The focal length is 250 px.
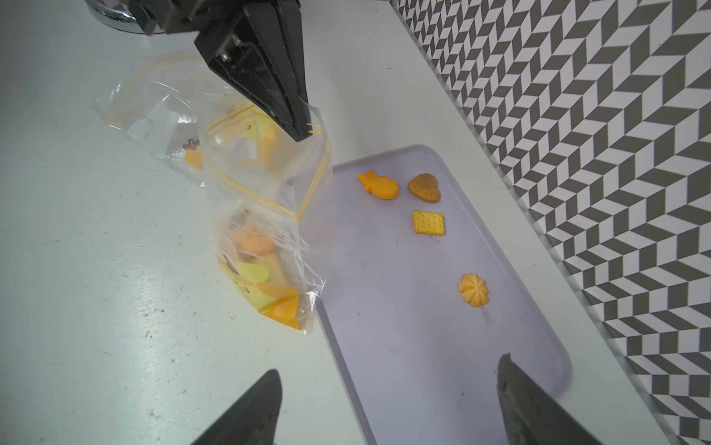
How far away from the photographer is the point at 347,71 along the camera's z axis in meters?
0.510

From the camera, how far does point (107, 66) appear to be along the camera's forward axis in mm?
374

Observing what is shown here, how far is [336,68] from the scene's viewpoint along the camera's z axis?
0.505 metres

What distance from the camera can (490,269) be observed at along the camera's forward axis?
389 mm

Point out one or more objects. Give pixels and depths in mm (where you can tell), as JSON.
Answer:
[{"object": "resealable bag", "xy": [269, 182]}, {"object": "lavender tray", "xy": [403, 339], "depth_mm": 312}]

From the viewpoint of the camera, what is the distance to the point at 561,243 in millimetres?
417

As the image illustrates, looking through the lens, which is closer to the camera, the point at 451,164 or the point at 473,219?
the point at 473,219

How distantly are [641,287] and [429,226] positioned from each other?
11.59 inches

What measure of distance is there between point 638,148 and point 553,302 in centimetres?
22.4

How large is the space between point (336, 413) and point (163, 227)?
0.928ft

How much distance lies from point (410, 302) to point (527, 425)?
0.882ft

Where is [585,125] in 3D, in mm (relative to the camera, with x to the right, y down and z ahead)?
(312, -141, 357)

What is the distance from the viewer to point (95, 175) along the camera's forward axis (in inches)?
12.01

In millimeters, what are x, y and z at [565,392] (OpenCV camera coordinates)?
(264, 203, 333)

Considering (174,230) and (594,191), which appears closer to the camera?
(174,230)

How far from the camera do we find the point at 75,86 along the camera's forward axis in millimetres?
349

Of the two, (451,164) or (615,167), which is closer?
(615,167)

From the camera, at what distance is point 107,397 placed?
0.228 meters
